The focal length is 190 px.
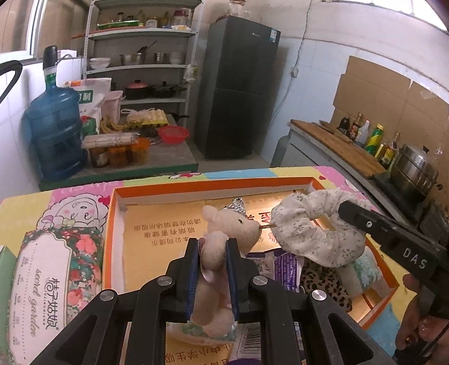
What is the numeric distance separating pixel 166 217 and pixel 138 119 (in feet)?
3.682

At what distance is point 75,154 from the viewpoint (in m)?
0.658

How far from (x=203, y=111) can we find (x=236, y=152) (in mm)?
577

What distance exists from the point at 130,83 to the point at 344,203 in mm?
2043

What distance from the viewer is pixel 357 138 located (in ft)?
3.537

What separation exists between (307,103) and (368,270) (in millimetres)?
1735

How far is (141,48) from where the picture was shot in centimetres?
142.9

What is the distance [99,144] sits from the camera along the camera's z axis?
69.2 centimetres

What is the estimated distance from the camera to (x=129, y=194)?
0.201 metres

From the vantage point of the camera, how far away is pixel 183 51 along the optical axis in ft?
5.381

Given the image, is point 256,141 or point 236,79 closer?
point 236,79

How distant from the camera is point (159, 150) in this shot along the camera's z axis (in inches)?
36.30

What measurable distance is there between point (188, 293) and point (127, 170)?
2.629ft

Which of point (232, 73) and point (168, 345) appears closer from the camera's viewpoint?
point (168, 345)

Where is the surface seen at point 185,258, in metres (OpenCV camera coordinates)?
(-0.021, 0.041, 0.095)

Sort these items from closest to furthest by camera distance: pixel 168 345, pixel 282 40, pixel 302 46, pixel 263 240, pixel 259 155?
pixel 168 345 < pixel 263 240 < pixel 302 46 < pixel 282 40 < pixel 259 155

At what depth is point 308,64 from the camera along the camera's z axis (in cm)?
139.6

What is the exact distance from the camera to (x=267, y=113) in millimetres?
2017

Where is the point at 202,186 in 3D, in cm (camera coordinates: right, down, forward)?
(-2.6, 0.5, 23.5)

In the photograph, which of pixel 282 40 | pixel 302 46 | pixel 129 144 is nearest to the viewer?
pixel 129 144

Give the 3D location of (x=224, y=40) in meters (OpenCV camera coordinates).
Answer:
(0.012, -1.226, 1.297)

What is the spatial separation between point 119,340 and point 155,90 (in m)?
1.880

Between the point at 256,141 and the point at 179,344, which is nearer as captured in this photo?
the point at 179,344
